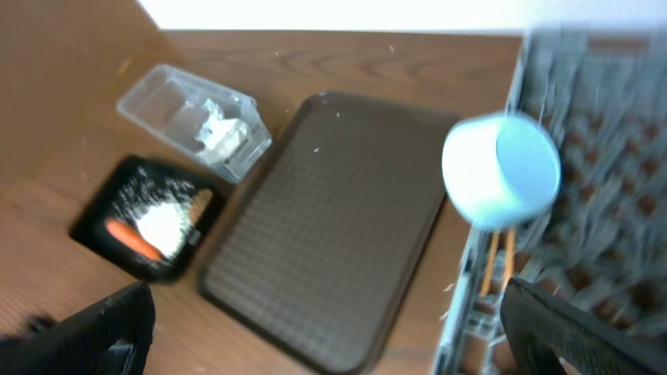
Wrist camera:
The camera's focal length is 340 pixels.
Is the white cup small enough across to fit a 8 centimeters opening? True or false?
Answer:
False
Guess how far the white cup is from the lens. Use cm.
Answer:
29.5
